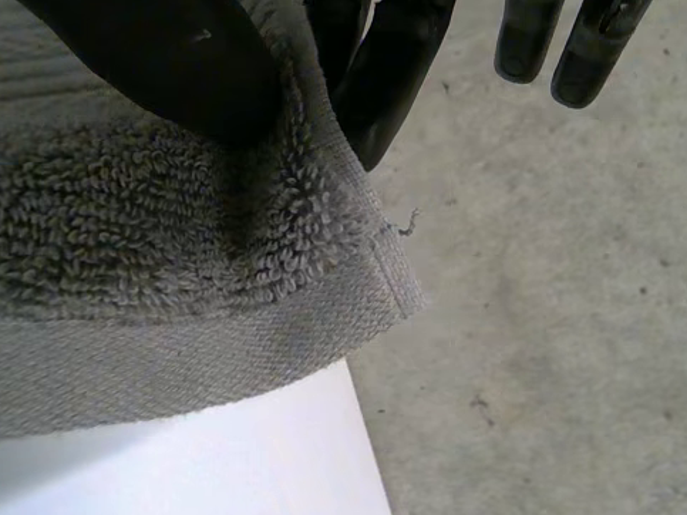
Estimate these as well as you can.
- i need the depth for pixel 542,292
[A] 238 mm [B] 474 mm
- [B]
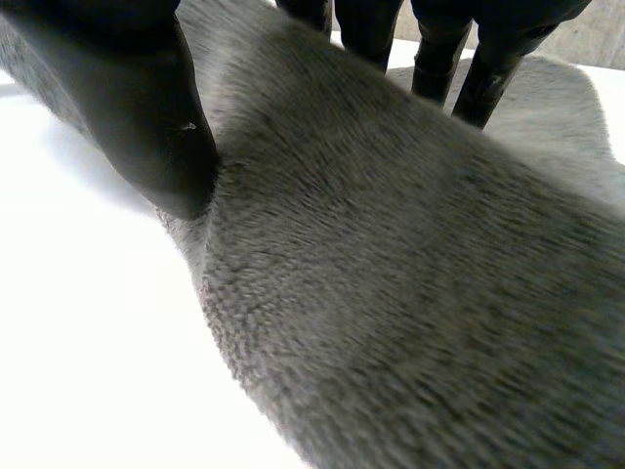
- i need the depth for pixel 584,63
[A] 511 mm [B] 273 mm
- [A]
